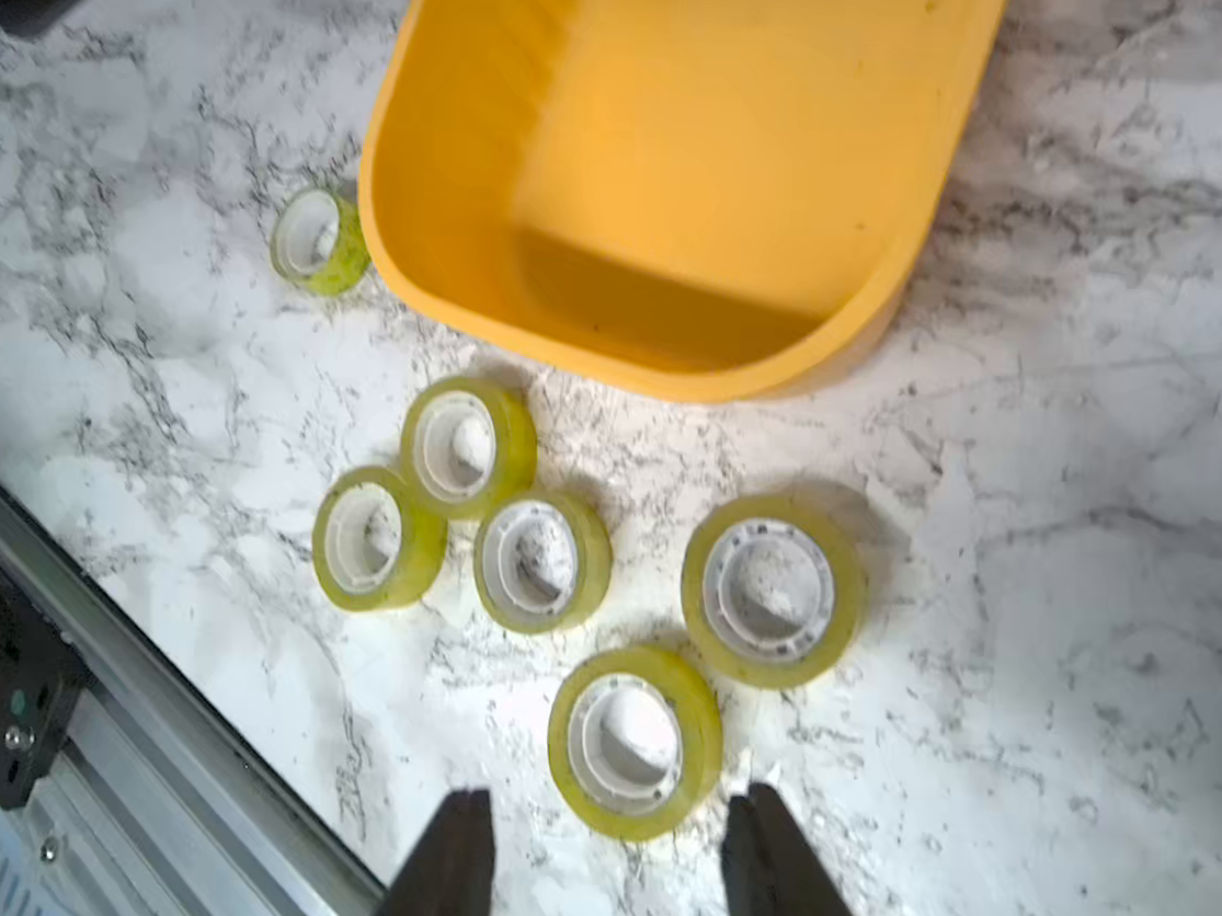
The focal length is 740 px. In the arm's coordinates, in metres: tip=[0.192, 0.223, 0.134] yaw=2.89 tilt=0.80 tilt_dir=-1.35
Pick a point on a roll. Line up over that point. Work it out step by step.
Roll: pixel (638, 718)
Where the gripper would land: (806, 719)
Error right in the picture ≈ -0.052 m
Error up in the picture ≈ -0.003 m
Picture right, in the arm's axes = (cos(yaw), sin(yaw)) = (cos(2.89), sin(2.89)) = (-0.969, 0.249)
Picture up, in the arm's axes = (-sin(yaw), cos(yaw)) = (-0.249, -0.969)
Move = error right × picture right + error up × picture up = -0.052 × (-0.969, 0.249) + (-0.003) × (-0.249, -0.969) = (0.051, -0.010) m
Target = tip + move = (0.192, 0.223) + (0.051, -0.010) = (0.243, 0.213) m
Length of the move = √(0.051² + (-0.010)²) = 0.052 m
Lined up already (within 0.02 m)? 0.052 ≥ 0.02, so no
